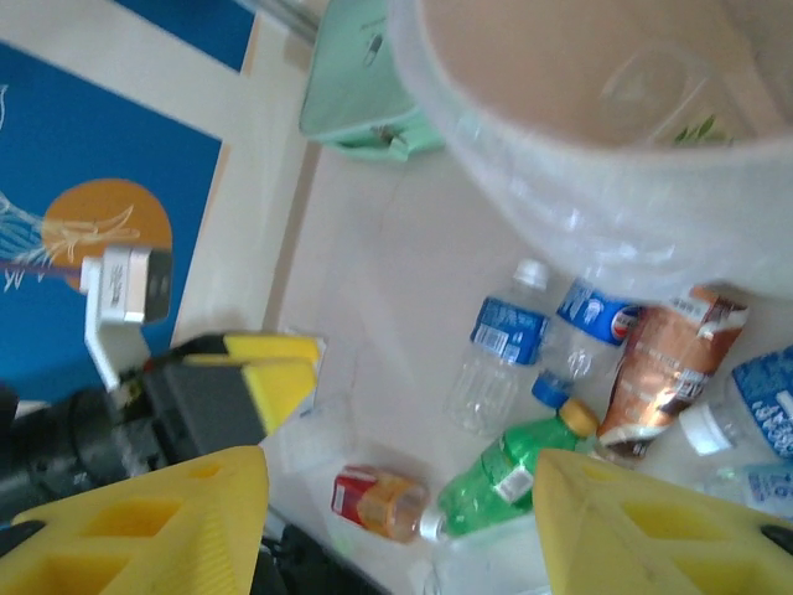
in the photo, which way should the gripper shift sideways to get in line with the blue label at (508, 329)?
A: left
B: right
B

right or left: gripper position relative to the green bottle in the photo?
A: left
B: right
A

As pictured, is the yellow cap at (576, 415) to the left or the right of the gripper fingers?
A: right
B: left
A

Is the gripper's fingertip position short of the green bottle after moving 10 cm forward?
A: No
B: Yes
B

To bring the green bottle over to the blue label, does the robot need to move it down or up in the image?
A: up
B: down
A

